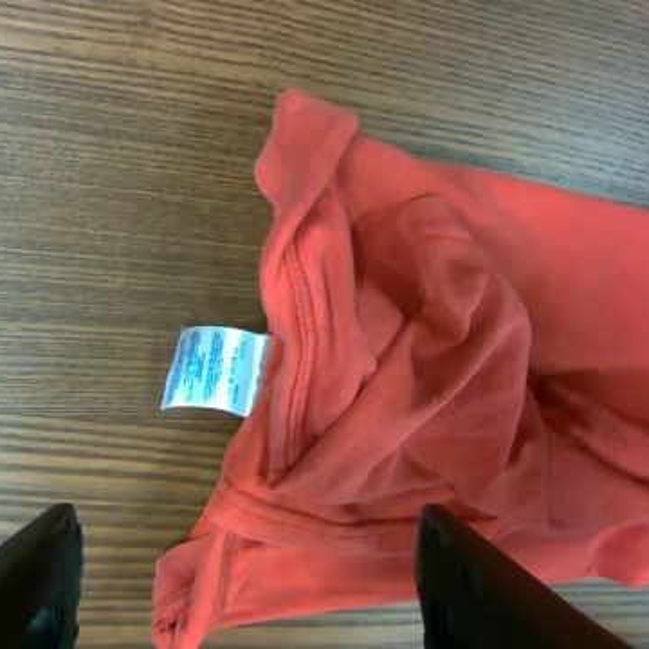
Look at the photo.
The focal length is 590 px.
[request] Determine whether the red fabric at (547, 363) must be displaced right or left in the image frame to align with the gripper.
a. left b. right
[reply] a
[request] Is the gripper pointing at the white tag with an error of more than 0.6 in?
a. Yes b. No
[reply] a
